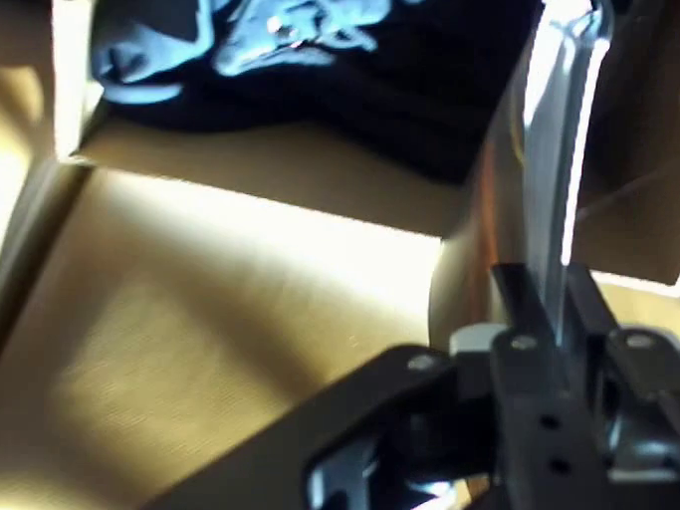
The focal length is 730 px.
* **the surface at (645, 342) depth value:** 13 centimeters
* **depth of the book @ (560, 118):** 14 centimeters
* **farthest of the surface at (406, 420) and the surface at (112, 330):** the surface at (112, 330)
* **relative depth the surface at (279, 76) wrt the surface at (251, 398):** 11 centimeters
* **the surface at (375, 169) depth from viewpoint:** 53 centimeters
